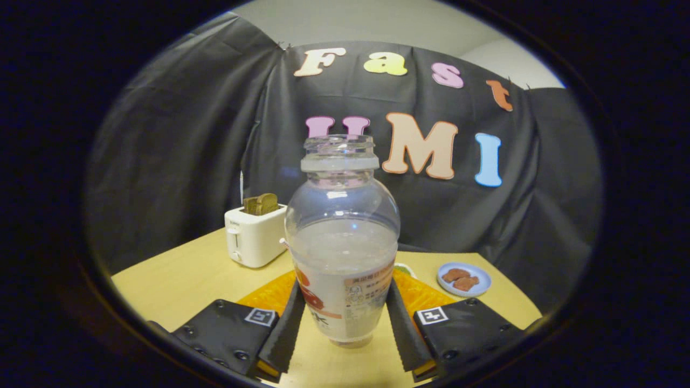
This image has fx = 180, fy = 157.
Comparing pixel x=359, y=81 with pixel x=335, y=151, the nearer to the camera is pixel x=335, y=151.
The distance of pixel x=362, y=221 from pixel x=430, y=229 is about 73 cm.
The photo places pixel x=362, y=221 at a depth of 8 cm.
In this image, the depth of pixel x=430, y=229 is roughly 71 cm.
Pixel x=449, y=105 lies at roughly 63 cm from the camera.
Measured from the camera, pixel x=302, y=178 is 79 cm away.
